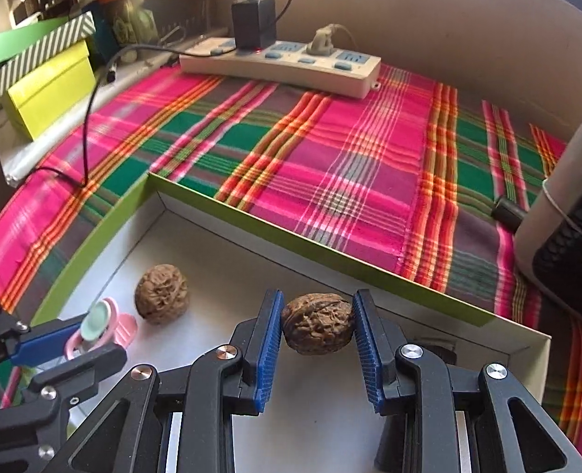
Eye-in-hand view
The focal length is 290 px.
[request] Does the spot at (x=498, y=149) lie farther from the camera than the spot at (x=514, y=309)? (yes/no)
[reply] yes
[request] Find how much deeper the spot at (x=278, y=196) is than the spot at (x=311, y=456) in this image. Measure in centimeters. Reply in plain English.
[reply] Subtracting the depth of the spot at (x=311, y=456) from that of the spot at (x=278, y=196) gives 8.3 centimetres.
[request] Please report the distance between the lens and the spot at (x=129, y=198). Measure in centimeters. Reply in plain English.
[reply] The z-distance from the camera to the spot at (x=129, y=198) is 14.9 centimetres.
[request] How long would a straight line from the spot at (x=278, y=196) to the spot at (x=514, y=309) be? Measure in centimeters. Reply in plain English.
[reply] From the spot at (x=278, y=196) to the spot at (x=514, y=309) it is 17.1 centimetres.
